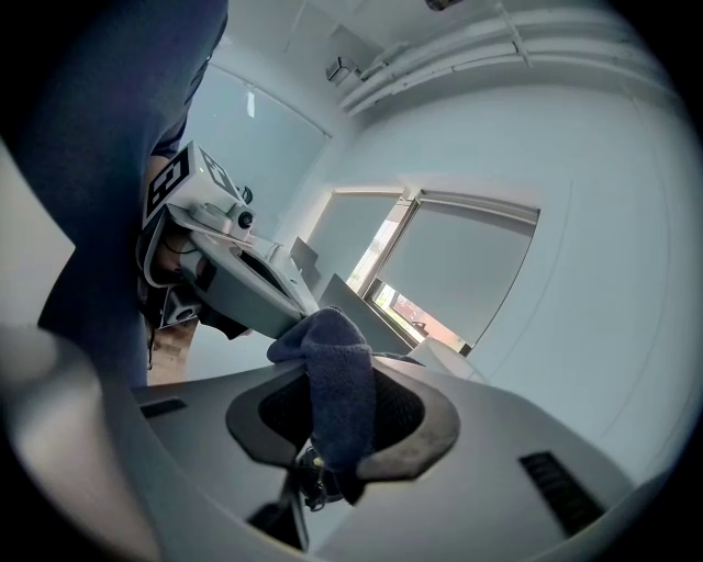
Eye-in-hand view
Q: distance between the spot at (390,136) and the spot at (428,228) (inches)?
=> approximately 45.3 inches
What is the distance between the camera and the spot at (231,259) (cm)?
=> approximately 9.1 centimeters
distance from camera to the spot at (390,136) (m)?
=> approximately 1.316 meters
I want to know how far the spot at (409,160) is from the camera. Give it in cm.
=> approximately 99.4 centimeters
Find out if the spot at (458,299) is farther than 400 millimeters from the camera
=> yep
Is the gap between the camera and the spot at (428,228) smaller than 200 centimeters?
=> yep
